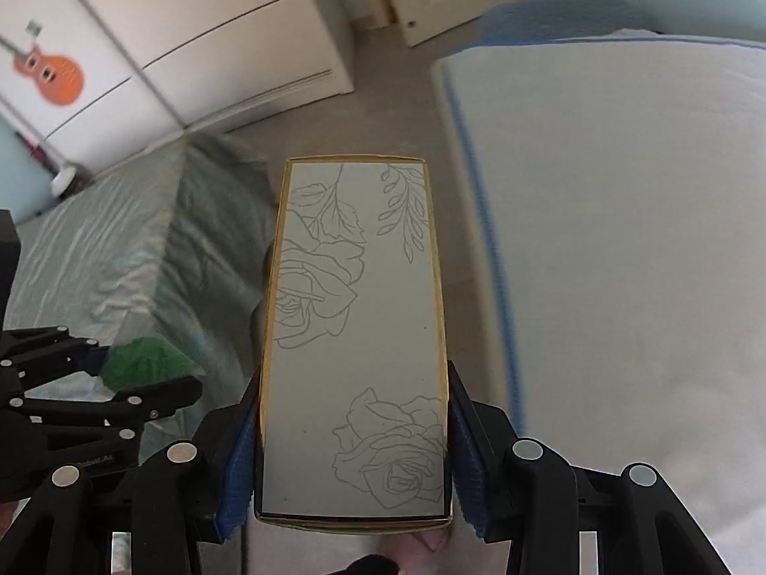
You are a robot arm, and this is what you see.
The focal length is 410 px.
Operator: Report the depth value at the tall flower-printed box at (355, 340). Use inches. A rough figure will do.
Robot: 4 inches
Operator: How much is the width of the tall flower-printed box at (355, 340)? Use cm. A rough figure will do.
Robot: 5 centimetres
